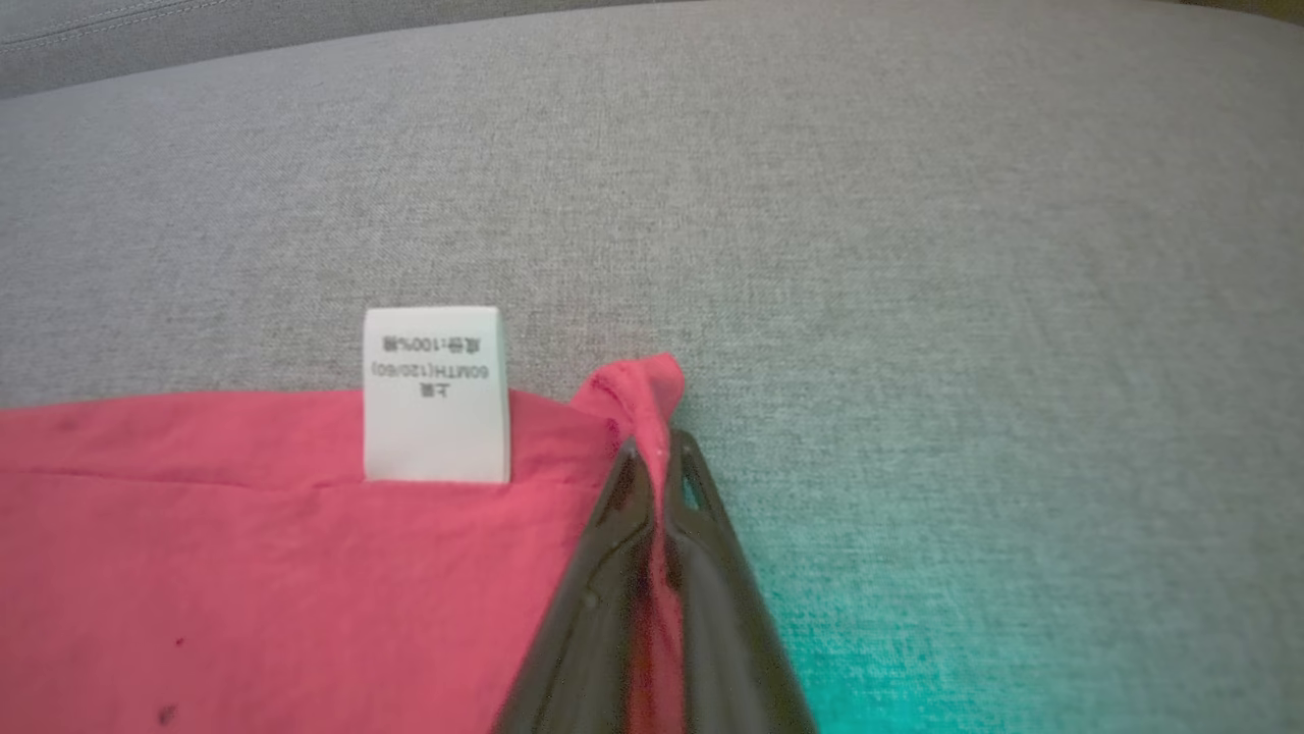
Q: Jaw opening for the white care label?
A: 2.6 cm
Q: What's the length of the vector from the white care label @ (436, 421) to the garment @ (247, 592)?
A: 4.6 cm
